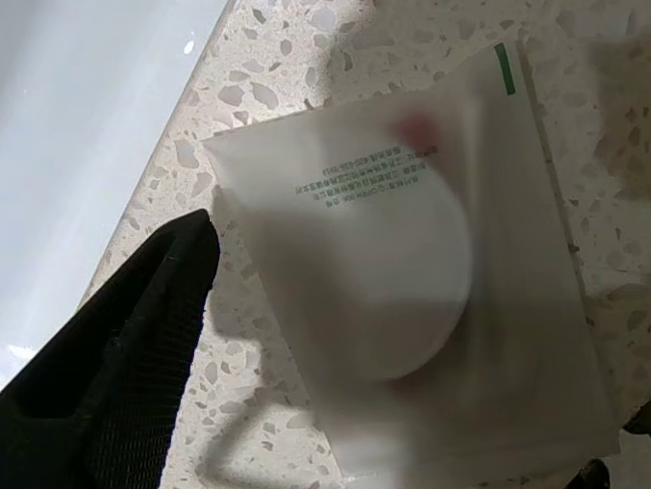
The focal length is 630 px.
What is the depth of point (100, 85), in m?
0.278
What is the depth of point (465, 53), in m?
0.123
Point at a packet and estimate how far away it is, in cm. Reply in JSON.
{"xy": [388, 189], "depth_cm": 12.3}
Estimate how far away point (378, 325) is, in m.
0.137
